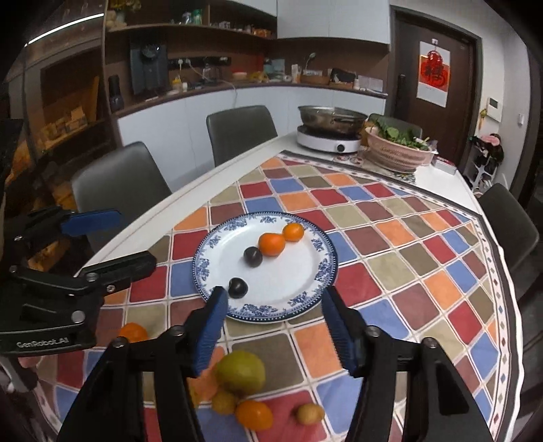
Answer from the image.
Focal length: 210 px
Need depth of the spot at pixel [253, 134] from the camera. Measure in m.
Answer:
0.873m
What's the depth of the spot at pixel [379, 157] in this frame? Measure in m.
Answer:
0.591m
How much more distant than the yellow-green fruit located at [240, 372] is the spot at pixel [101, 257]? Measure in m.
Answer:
0.161m
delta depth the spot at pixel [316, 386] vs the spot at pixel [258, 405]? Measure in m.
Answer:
0.031m
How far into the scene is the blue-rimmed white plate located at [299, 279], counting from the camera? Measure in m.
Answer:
0.287m
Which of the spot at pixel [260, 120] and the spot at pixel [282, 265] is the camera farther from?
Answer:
the spot at pixel [260, 120]
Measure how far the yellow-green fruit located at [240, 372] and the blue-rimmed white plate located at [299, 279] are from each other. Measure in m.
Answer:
0.158m
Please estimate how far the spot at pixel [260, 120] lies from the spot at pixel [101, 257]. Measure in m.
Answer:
0.865m
